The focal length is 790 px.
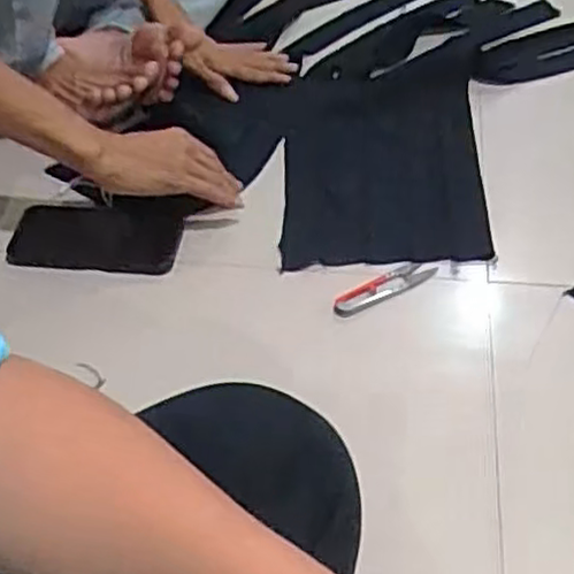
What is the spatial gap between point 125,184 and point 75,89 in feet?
0.479

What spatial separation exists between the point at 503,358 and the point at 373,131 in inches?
16.95

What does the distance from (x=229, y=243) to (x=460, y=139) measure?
392 mm

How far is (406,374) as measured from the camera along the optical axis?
72.6 centimetres

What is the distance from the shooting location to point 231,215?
87.5cm

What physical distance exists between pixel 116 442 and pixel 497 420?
0.443m

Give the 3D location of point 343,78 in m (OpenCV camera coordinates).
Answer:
(0.078, -0.269, 1.069)

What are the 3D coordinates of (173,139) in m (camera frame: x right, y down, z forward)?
(-0.111, -0.145, 0.838)

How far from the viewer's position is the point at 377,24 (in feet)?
3.942

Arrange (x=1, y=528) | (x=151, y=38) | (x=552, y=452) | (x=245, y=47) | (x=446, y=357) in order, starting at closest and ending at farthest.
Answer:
(x=1, y=528) < (x=552, y=452) < (x=446, y=357) < (x=151, y=38) < (x=245, y=47)

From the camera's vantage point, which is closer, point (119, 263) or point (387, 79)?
point (119, 263)

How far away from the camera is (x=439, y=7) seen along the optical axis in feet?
3.857

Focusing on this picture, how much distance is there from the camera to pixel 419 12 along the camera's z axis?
1.190m

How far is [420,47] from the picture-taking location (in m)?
1.135

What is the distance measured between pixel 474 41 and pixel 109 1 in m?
0.488

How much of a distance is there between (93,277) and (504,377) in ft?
1.382

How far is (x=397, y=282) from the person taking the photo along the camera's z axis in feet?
2.626

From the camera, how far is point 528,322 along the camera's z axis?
2.497ft

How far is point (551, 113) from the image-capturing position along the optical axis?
1053 millimetres

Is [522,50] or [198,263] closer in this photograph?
[198,263]

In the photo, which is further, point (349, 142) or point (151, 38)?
point (349, 142)

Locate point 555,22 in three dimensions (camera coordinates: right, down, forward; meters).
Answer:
(0.387, -0.377, 1.144)

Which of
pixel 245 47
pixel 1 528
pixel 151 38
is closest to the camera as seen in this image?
pixel 1 528
